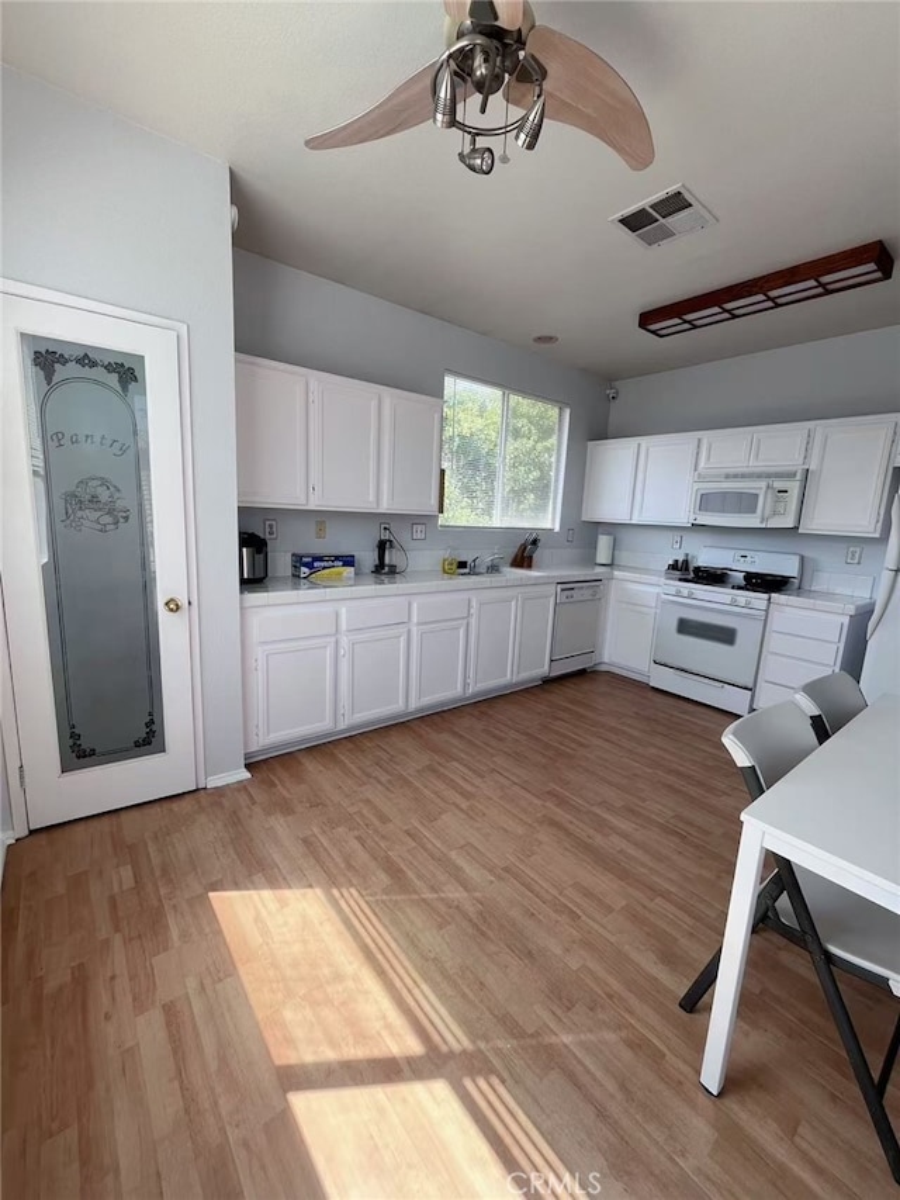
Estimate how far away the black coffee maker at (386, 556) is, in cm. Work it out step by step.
Edge pixels: (386, 537), (384, 576)
True span ≈ 27.9 cm
Apparent span = sqrt((386 - 384)^2 + (576 - 537)^2) = 39 px
Focal length ≈ 490 px
Distance = focal length * true span / apparent span = 490 * 27.9 / 39 = 350.5 cm
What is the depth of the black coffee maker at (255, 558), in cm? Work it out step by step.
Edge pixels: (252, 532), (253, 584)
True span ≈ 29.4 cm
Apparent span = sqrt((253 - 252)^2 + (584 - 532)^2) = 52 px
Distance = focal length * true span / apparent span = 490 * 29.4 / 52 = 277.0 cm
